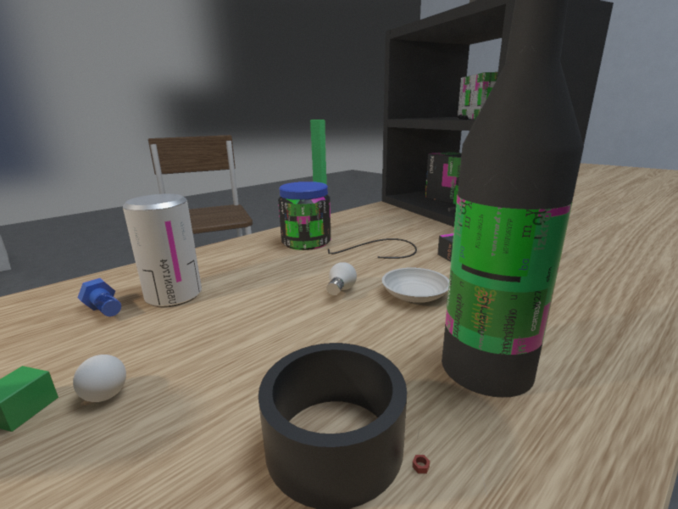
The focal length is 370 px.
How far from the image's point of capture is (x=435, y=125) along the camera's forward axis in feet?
2.317

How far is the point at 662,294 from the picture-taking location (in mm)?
442

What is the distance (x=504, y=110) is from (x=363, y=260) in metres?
0.348

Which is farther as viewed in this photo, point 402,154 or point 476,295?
point 402,154

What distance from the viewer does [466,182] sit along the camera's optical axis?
259 millimetres

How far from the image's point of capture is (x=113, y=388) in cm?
28.6

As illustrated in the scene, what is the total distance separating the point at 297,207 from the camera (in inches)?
22.66

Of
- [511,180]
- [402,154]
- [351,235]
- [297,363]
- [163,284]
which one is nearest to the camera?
[511,180]

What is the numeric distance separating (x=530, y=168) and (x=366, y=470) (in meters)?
0.201

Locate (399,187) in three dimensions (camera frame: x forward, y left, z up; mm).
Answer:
(911, -148, 165)

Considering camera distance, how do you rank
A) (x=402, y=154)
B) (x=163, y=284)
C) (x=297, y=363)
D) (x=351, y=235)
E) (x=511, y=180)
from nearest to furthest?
(x=511, y=180) < (x=297, y=363) < (x=163, y=284) < (x=351, y=235) < (x=402, y=154)

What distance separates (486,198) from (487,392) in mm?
153

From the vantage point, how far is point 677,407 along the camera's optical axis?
27.7 centimetres

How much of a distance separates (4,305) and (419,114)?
0.824m

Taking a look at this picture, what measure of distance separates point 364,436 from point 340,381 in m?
0.084

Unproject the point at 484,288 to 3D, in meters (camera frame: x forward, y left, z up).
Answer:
(0.265, -0.104, -0.024)

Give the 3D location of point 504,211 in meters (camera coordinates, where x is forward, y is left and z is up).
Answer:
(0.241, -0.108, 0.028)

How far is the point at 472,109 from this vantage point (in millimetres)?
679

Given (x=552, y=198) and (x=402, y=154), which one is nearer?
(x=552, y=198)

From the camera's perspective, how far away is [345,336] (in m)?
0.373

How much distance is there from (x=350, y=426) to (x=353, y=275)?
0.213 metres

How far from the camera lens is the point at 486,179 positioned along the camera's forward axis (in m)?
0.243

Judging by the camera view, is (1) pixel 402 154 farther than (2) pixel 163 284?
Yes
